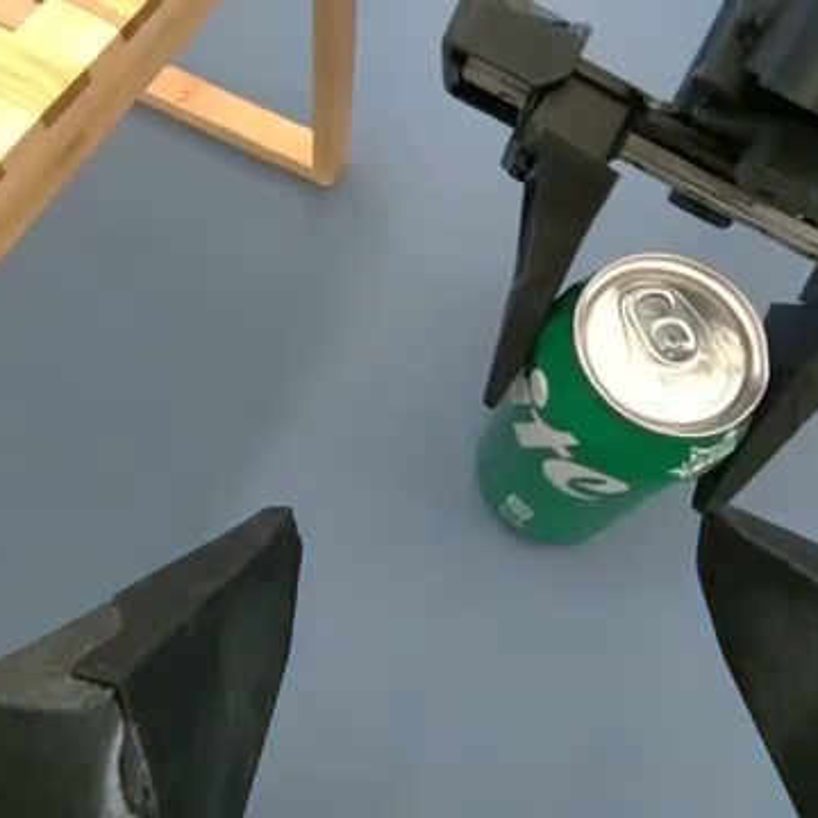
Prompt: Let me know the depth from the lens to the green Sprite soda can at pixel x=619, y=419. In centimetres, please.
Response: About 19.3 cm

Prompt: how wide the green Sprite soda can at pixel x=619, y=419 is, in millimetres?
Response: About 58 mm

